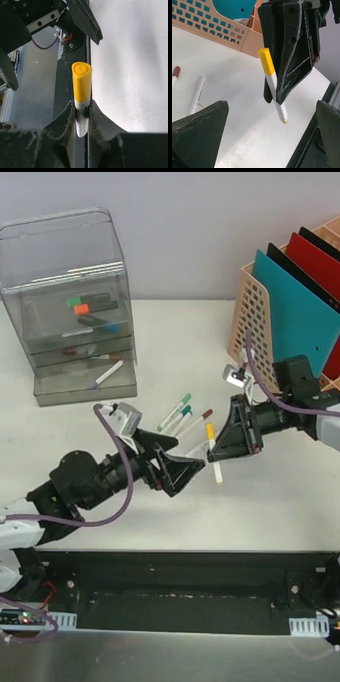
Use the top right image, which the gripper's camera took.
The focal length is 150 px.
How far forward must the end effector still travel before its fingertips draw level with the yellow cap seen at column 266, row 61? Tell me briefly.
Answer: Around 5.0 cm to go.
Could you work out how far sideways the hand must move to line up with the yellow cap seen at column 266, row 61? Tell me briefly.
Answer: About 0.5 cm left.
